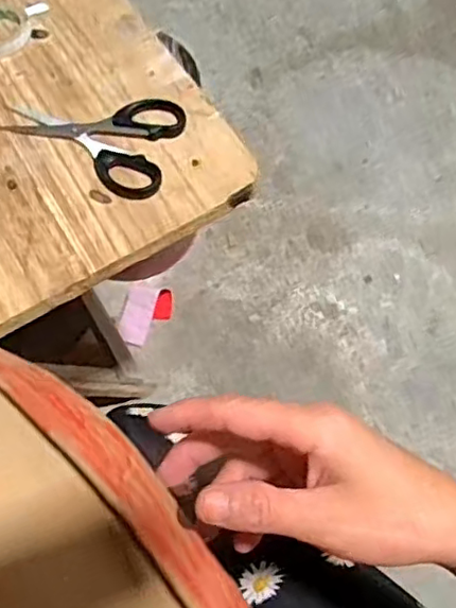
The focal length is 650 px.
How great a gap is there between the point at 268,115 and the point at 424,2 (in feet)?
1.428

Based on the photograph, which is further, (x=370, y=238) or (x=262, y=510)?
(x=370, y=238)

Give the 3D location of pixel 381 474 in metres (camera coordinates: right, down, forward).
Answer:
(0.063, 0.072, 0.271)

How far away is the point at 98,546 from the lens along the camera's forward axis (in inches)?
10.43

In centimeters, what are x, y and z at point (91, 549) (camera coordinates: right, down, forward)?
(-5.9, 10.6, 26.4)

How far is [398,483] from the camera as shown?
0.888 ft

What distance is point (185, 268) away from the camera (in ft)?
3.587

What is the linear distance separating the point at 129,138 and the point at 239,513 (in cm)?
32.2

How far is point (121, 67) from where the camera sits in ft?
1.767

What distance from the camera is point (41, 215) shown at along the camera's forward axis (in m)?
0.469

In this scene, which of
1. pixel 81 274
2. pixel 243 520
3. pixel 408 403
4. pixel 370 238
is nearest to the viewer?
pixel 243 520

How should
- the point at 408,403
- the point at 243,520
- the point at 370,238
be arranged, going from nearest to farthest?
1. the point at 243,520
2. the point at 408,403
3. the point at 370,238

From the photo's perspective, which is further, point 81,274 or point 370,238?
point 370,238

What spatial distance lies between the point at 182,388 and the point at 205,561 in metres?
0.714

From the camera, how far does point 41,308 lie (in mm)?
438

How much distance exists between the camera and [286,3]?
1404mm

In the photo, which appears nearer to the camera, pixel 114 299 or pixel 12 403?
pixel 12 403

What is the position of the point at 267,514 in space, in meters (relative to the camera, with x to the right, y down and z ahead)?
(0.017, 0.088, 0.265)

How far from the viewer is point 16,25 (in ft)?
1.826

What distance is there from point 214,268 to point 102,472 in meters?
0.829

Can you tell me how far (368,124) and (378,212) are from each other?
0.192 m

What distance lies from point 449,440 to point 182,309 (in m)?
0.447

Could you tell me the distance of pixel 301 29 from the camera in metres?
1.374
